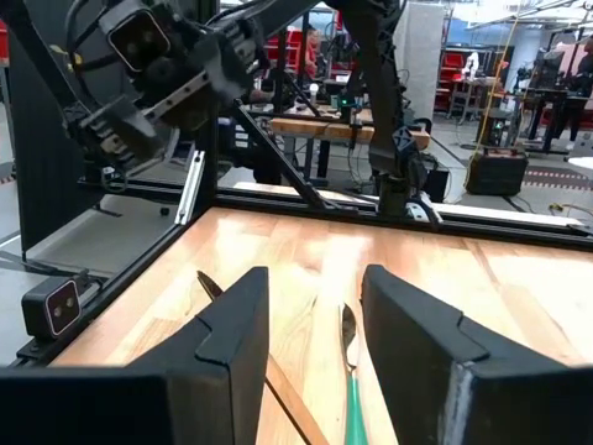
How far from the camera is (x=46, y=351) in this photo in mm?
364

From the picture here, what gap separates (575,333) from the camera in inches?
19.25

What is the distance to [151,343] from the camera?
401 mm

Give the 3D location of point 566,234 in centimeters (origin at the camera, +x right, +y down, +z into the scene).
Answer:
(48.6, 2.1, 75.9)

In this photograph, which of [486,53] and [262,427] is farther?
[486,53]

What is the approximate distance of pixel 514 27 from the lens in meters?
4.517

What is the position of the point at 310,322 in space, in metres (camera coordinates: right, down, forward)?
(0.015, 0.113, 0.463)

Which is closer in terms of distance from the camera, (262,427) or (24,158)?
(262,427)

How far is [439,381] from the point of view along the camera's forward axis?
0.069 m

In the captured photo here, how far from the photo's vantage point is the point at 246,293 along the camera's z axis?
0.088m

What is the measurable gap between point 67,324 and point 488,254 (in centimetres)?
62.5

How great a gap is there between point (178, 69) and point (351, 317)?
0.323m

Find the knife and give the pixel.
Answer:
[350,372]

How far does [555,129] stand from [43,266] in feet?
17.258

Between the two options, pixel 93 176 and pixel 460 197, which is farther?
pixel 460 197

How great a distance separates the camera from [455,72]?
488.7 centimetres

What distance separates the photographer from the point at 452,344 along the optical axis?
2.67 inches

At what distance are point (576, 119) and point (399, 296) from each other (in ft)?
18.765
